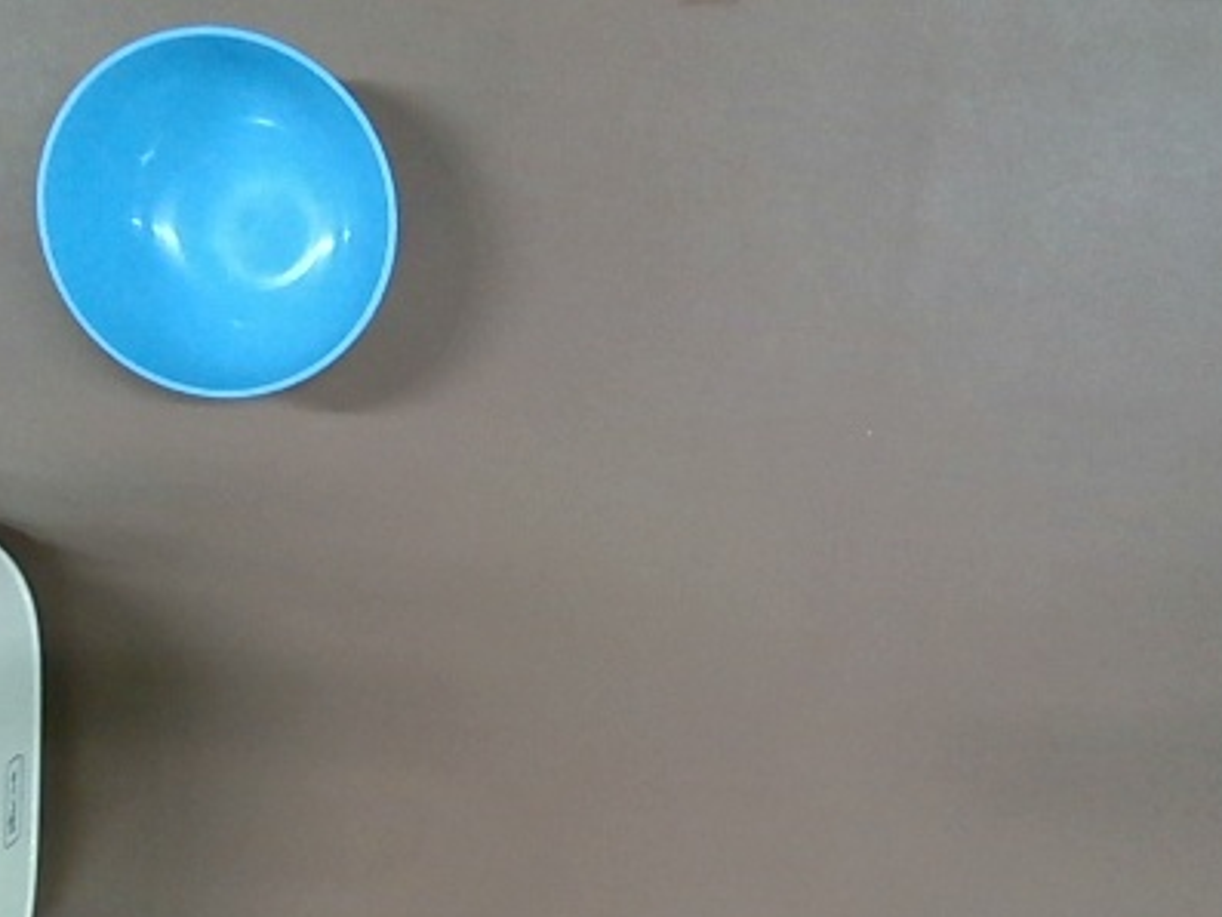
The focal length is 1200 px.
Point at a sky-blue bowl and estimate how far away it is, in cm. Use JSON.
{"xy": [220, 223], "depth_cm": 48.4}
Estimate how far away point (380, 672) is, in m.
0.536
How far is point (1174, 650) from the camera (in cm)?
53.4
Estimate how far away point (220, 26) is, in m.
0.432
